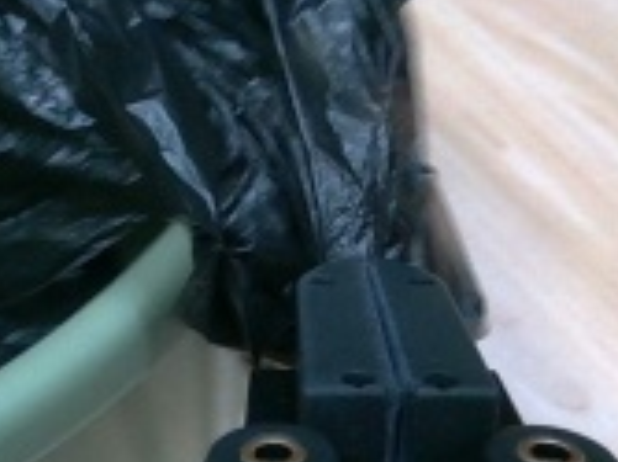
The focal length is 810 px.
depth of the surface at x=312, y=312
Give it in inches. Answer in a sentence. The surface at x=312, y=312 appears at a camera distance of 3.8 inches.
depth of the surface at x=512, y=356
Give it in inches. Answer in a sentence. The surface at x=512, y=356 appears at a camera distance of 12.4 inches.
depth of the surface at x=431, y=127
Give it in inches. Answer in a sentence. The surface at x=431, y=127 appears at a camera distance of 15.1 inches.
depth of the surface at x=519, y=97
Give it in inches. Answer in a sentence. The surface at x=519, y=97 appears at a camera distance of 15.6 inches.
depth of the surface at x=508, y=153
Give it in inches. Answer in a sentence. The surface at x=508, y=153 appears at a camera distance of 14.8 inches.
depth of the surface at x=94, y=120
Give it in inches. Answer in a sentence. The surface at x=94, y=120 appears at a camera distance of 5.3 inches.
